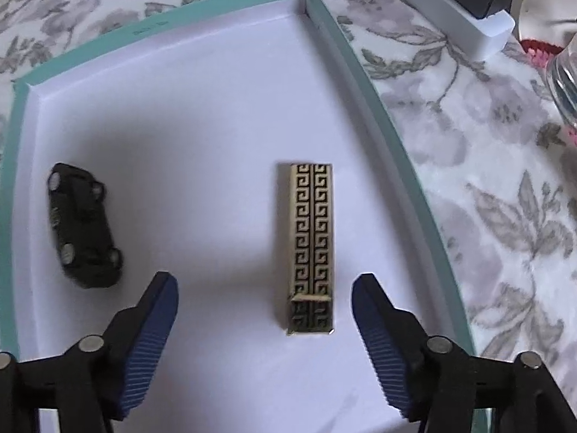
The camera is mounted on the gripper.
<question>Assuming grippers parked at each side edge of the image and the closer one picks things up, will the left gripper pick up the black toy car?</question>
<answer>yes</answer>
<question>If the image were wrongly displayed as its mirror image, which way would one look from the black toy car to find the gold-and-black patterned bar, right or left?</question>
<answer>left</answer>
